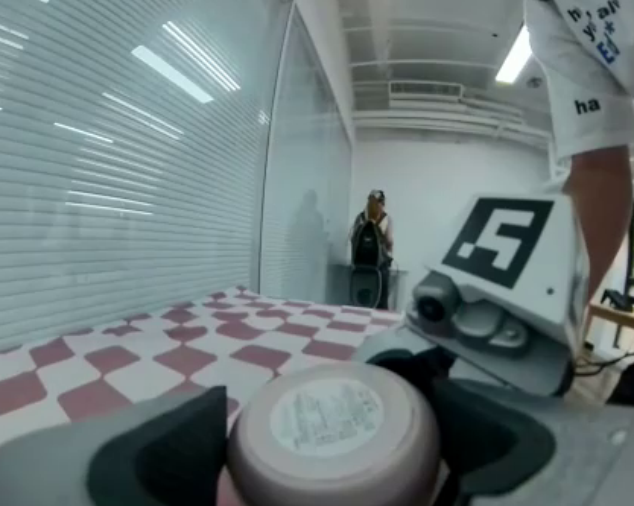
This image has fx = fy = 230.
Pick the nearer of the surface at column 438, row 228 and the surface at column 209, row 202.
The surface at column 209, row 202.
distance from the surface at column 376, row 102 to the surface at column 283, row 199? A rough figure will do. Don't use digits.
Two thousand nine hundred seven millimetres.
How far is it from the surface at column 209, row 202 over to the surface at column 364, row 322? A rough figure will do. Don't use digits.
Five hundred eighty-eight millimetres.
